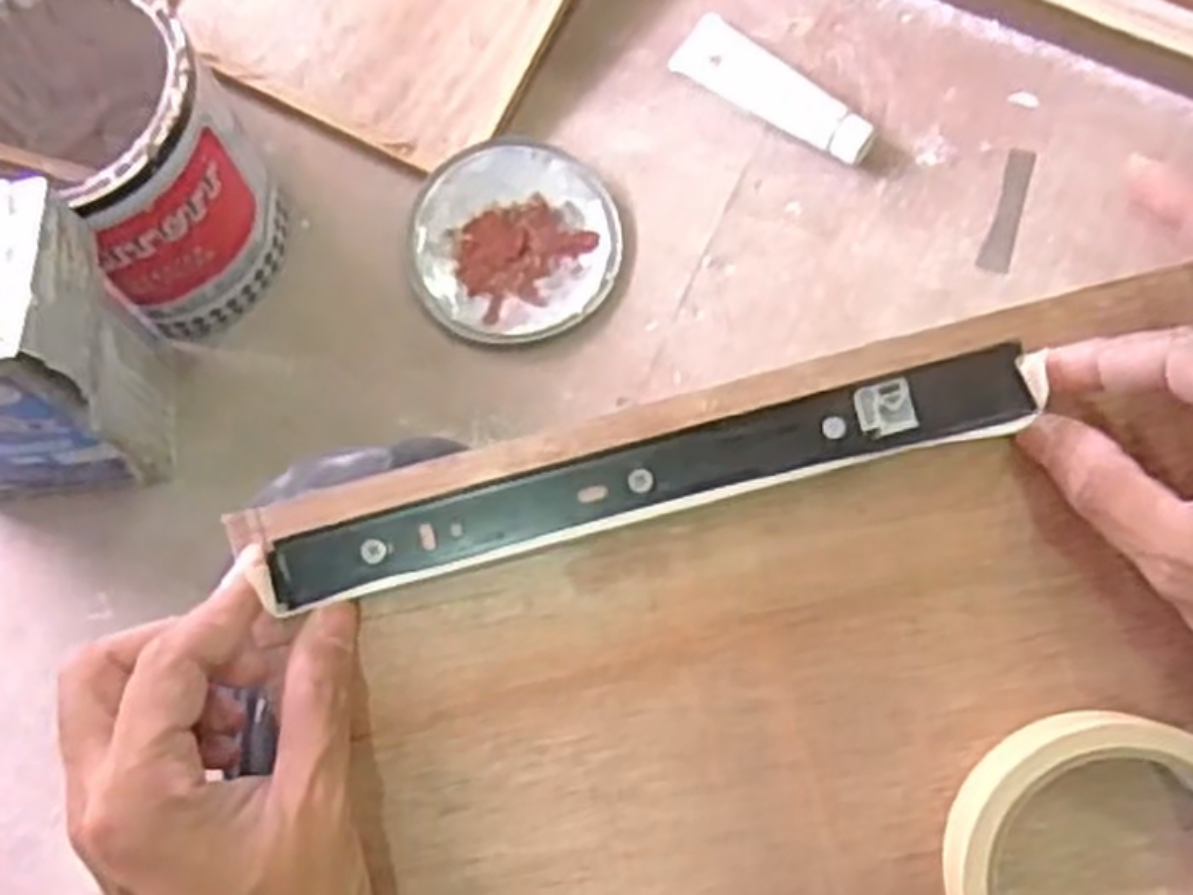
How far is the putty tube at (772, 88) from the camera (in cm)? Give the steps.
Endpoints: (682, 40), (871, 148)
Actual size ≈ 15.8 cm
Size in pixels = sqrt((871 - 682)^2 + (148 - 40)^2) = 218 px
Focal length ≈ 1210 px
Depth = focal length * actual size / size in pixels = 1210 * 15.8 / 218 = 87.7 cm
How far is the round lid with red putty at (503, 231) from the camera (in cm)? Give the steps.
Endpoints: (408, 244), (626, 244)
Actual size ≈ 15.7 cm
Size in pixels = 626 - 408 = 218 px
Depth = focal length * actual size / size in pixels = 1210 * 15.7 / 218 = 87.1 cm
